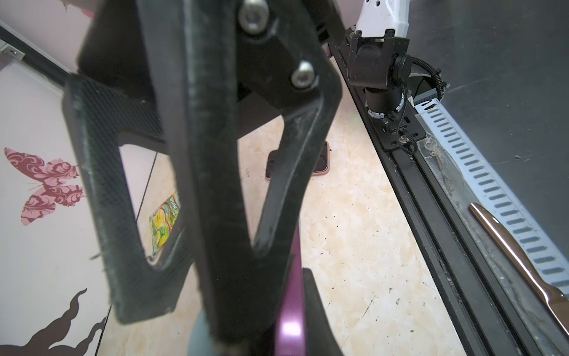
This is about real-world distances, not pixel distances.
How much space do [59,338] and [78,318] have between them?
0.039 meters

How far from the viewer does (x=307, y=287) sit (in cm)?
7.8

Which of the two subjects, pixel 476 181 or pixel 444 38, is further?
pixel 444 38

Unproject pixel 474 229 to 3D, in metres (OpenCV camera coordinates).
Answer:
(0.248, 0.075, 0.263)

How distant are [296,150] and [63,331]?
2.393ft

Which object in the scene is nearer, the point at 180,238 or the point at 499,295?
the point at 180,238

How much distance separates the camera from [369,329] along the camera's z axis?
0.877 feet

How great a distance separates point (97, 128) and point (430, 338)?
1.169 ft

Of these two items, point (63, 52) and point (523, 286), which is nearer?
point (523, 286)

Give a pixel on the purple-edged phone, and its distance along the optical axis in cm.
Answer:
[290, 326], 5.2 cm

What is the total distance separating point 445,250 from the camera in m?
0.269

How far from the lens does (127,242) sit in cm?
6.4

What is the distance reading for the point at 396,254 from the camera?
0.956ft

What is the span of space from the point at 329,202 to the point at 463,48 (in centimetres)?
38.6

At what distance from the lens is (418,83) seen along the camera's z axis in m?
0.392

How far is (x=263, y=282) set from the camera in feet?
0.155

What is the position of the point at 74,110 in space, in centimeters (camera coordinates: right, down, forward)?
(-7.0, -1.8, 6.5)

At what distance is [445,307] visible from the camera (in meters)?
0.246
